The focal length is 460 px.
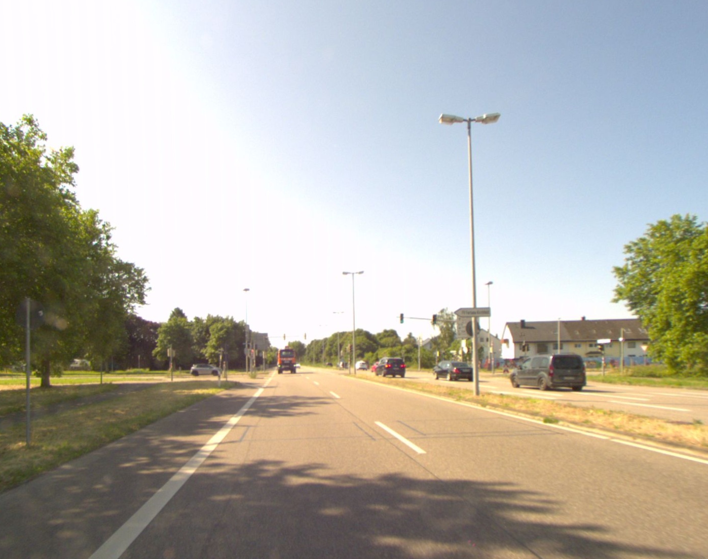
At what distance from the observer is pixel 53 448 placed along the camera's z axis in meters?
8.21

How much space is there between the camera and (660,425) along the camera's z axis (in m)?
10.3

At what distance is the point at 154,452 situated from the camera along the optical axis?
8.17 metres

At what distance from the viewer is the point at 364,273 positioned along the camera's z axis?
155 feet

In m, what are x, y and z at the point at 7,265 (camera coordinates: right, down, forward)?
(-13.28, -0.63, 16.21)

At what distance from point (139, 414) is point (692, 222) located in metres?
42.6

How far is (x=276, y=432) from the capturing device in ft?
33.9

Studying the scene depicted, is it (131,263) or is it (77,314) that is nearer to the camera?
(77,314)

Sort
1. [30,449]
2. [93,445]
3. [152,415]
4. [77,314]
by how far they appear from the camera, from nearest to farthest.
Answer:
[30,449] → [93,445] → [152,415] → [77,314]

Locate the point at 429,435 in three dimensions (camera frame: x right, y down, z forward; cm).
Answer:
(154, 339, 987)

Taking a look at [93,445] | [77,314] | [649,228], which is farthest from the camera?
[649,228]

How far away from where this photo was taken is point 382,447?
8421mm

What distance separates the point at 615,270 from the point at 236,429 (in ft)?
146

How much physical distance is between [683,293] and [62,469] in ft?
139

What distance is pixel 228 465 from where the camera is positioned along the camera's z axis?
6948 mm

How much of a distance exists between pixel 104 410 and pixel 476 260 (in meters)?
14.6

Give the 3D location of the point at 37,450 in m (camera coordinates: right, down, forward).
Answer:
(-6.20, 3.26, 7.75)

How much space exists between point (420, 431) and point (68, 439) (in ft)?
26.4

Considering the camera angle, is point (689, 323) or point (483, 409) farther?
point (689, 323)

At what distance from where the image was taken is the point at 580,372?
21822 mm

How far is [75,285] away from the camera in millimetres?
17177

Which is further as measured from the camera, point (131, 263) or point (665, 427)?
point (131, 263)

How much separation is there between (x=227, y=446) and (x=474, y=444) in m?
4.81
